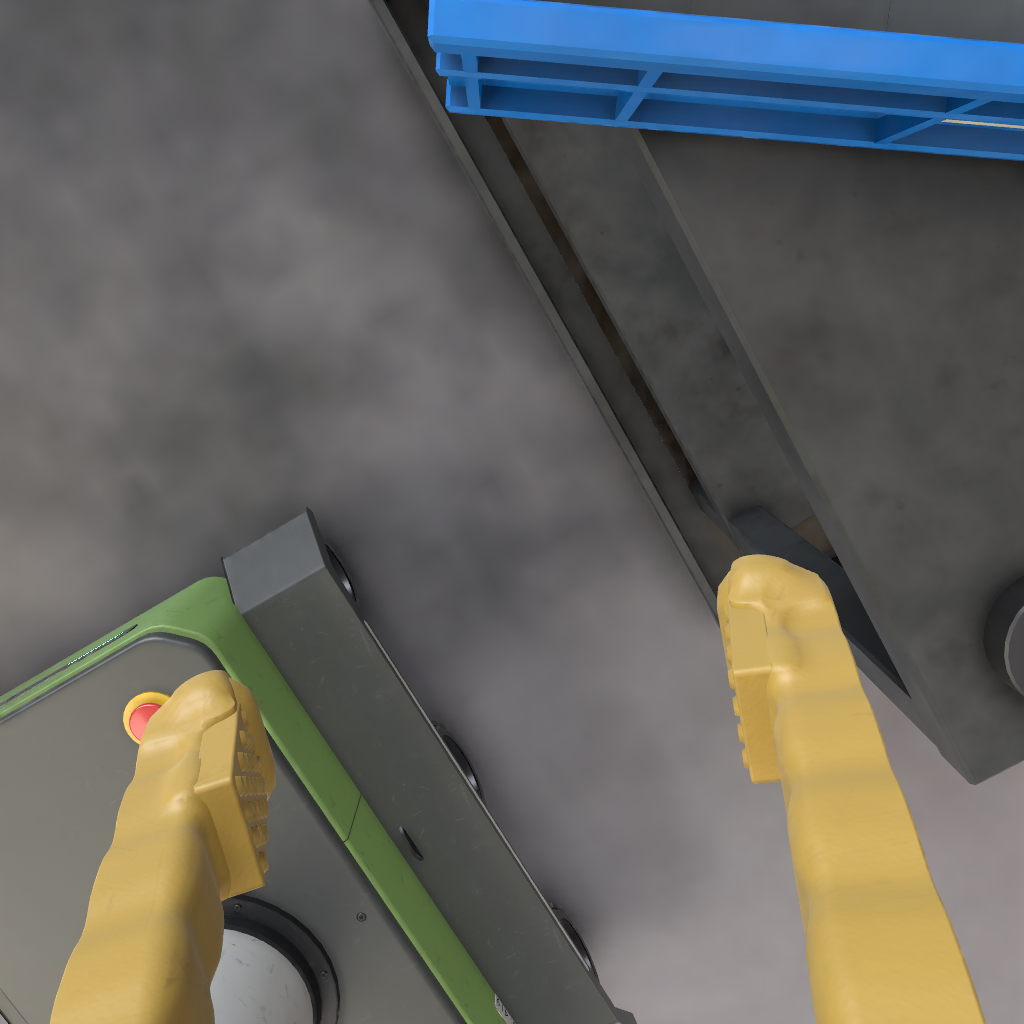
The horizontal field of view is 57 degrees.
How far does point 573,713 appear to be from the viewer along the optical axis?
1003 millimetres

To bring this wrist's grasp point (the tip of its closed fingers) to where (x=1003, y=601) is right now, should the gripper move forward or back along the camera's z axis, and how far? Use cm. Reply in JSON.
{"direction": "forward", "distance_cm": 20.0}

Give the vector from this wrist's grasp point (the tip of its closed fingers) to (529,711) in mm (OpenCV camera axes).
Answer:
(22, 181, 831)

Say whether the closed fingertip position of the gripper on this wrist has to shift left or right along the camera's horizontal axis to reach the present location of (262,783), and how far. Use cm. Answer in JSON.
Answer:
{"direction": "left", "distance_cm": 3.8}

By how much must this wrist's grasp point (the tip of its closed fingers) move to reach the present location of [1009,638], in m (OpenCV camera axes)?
(0.193, 0.018, 0.190)

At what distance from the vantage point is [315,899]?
777 mm

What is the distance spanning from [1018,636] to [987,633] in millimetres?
15

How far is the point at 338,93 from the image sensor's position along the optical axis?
0.867m

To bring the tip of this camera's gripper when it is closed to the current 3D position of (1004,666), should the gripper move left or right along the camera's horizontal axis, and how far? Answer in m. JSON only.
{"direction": "right", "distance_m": 0.194}

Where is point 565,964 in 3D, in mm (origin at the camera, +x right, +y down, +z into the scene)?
(50, 426, 891)

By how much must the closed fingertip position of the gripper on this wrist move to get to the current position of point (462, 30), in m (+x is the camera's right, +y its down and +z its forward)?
(-0.009, -0.150, 0.065)

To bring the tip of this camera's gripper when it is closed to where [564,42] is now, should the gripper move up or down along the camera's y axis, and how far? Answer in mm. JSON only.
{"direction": "up", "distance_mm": 148}

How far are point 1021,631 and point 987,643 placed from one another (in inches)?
0.69

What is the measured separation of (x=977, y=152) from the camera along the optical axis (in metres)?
0.328

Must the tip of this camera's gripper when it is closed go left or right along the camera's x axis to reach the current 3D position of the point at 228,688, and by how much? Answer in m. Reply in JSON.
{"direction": "left", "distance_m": 0.045}

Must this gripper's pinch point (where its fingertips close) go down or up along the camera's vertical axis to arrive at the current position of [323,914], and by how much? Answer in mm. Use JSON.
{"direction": "down", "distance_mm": 302}

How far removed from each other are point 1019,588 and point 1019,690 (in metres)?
0.039

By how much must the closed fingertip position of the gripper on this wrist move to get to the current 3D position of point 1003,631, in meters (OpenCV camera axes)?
(0.193, 0.016, 0.194)

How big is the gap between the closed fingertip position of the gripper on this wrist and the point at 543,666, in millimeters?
831

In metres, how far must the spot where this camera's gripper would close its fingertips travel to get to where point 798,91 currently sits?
0.202
